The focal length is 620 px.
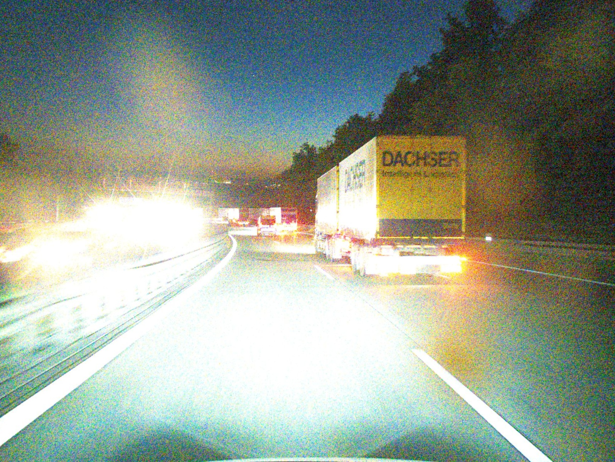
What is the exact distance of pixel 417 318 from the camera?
35.4ft

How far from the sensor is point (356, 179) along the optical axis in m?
20.9

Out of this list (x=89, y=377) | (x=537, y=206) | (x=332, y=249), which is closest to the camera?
(x=89, y=377)

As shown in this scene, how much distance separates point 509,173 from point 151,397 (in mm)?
41765

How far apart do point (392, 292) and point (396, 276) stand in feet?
16.1

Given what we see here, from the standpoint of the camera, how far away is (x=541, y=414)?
529cm

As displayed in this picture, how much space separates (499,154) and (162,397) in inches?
1711

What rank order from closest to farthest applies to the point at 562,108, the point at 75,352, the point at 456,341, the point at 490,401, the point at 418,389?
the point at 490,401 → the point at 418,389 → the point at 75,352 → the point at 456,341 → the point at 562,108

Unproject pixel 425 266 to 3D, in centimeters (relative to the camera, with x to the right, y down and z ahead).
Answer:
(311, 90, 1643)

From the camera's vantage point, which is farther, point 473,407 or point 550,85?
point 550,85

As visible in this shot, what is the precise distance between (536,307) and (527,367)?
18.4 feet

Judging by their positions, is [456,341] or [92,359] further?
[456,341]

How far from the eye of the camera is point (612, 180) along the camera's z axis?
31.9 m

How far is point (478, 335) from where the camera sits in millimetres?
9049

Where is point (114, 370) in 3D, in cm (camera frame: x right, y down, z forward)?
(-209, 145, 671)

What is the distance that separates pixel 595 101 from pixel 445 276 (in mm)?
28866

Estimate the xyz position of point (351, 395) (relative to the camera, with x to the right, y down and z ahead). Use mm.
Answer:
(416, 1470, 5843)

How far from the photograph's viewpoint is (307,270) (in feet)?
74.7

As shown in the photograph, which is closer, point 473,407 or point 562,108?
point 473,407

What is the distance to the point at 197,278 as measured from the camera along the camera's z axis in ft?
62.9

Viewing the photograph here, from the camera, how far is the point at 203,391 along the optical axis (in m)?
5.87

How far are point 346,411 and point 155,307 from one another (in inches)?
305

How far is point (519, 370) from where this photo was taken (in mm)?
6824
